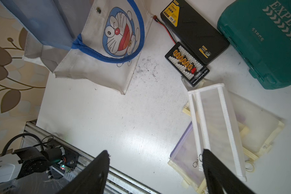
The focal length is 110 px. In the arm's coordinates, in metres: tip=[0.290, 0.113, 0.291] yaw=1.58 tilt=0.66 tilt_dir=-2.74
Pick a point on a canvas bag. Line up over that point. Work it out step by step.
Canvas bag: pixel (96, 67)
Spot straight below the gripper: (178, 123)
Gap right in the picture ≈ -0.204 m
Gap up in the picture ≈ 0.147 m
Picture right, in the arm's axes = (cos(yaw), sin(yaw)) = (cos(1.58), sin(1.58)) = (-0.009, 1.000)
Picture up, in the arm's axes = (-sin(yaw), cos(yaw)) = (-1.000, -0.009)
Move = gap right * picture right + gap up * picture up = -0.204 * (-0.009, 1.000) + 0.147 * (-1.000, -0.009) = (-0.145, -0.205) m
Target = tip + move = (0.290, 0.113) + (-0.145, -0.205) = (0.145, -0.092) m
Length of the move = sqrt((-0.145)^2 + (-0.205)^2) = 0.251 m
Lined up to begin with (within 0.02 m)? 0.251 >= 0.02, so no
